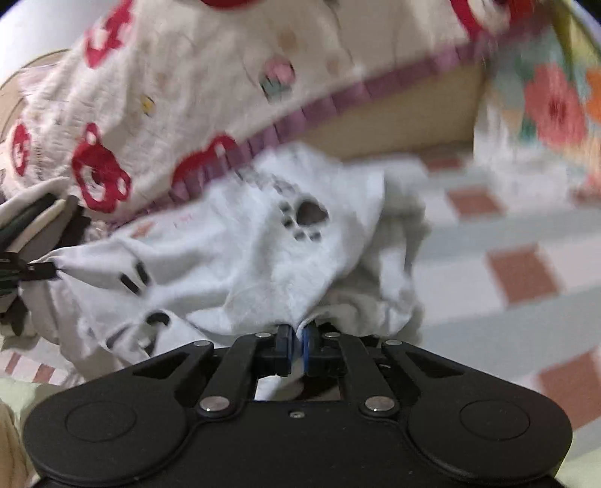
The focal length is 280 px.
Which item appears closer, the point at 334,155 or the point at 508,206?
the point at 508,206

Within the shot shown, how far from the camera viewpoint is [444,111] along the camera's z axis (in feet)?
1.341

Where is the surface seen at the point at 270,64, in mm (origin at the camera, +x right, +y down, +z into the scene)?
(-47, -354, 412)

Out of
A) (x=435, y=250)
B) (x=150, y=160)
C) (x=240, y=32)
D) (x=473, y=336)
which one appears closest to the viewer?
(x=473, y=336)

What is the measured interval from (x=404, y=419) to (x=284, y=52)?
0.533 meters

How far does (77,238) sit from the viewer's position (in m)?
0.519

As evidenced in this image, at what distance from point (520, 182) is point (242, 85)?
50.3cm

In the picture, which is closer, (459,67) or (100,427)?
(100,427)

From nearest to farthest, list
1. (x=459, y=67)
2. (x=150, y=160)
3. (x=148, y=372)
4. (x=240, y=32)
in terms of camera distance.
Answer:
(x=148, y=372) < (x=459, y=67) < (x=240, y=32) < (x=150, y=160)

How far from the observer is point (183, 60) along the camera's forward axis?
41.5 centimetres

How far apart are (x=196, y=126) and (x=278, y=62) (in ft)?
0.692

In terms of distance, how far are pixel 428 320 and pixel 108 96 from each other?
2.448 ft

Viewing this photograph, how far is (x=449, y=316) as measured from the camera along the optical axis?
197 millimetres

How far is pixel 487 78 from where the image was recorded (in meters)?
0.335

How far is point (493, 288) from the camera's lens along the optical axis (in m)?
0.203

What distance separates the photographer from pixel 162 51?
40.2 cm

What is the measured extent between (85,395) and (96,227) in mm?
710

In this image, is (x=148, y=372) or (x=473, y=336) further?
(x=473, y=336)

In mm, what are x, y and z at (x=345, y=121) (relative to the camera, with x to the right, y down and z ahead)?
(89, -253, 456)

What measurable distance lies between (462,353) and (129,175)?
0.738m

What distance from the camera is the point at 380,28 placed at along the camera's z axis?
33.6cm

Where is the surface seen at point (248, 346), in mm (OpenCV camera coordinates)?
(-16, 29, 90)

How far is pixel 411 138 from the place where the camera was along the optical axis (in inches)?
18.12
